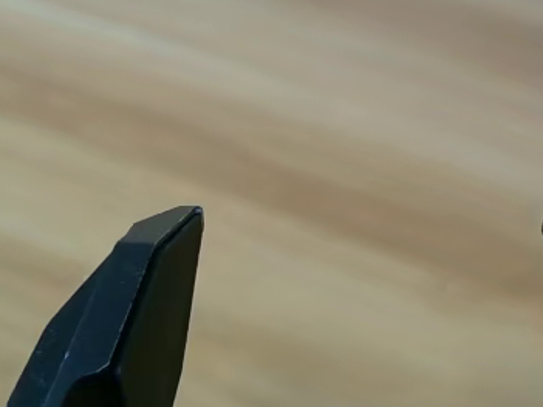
Estimate how far from the lens the point at (84, 300) is.
Answer:
0.091 metres.
Check whether the point at (372, 3) lies at a greater depth than the point at (398, 99).
Answer:
Yep.
What's the depth to the point at (404, 347)?
Answer:
0.224 metres.
Could you estimate how far the point at (483, 381) is from the camera?
Answer:
0.214 metres.
